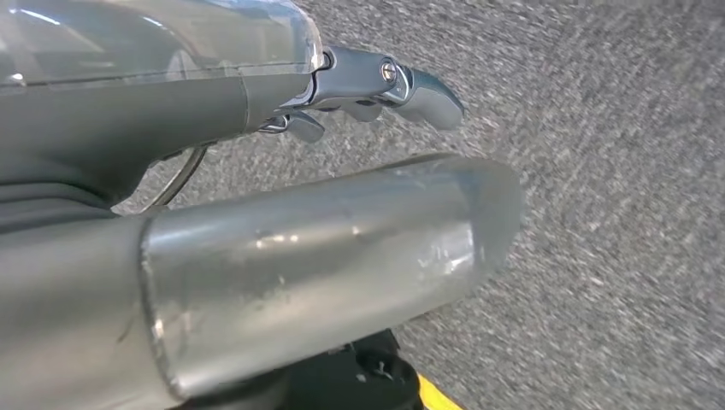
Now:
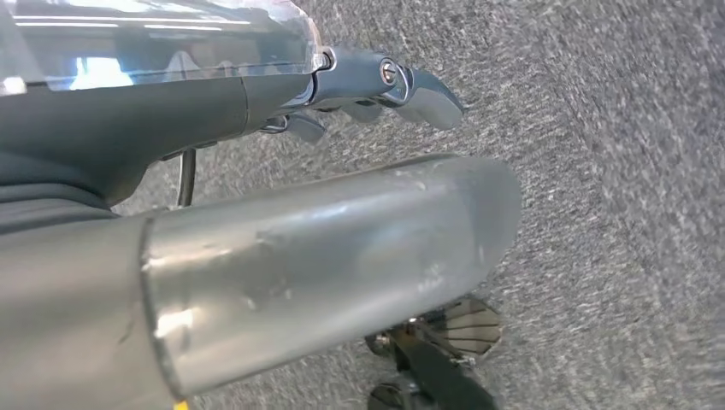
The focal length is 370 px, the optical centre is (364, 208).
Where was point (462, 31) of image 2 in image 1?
out of view
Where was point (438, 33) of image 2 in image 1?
out of view
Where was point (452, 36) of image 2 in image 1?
out of view
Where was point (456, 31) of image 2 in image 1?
out of view
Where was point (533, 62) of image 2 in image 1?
out of view
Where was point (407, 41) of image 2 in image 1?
out of view
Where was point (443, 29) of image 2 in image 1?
out of view
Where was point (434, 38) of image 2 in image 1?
out of view
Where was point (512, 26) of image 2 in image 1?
out of view
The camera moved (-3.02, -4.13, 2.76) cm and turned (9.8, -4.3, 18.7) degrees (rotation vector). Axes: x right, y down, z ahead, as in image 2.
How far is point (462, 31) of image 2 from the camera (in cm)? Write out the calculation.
In image 1: out of view, so can't triangulate
Depth ≈ 30.1 cm
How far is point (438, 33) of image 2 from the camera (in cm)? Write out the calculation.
In image 1: out of view, so can't triangulate
Depth ≈ 30.9 cm
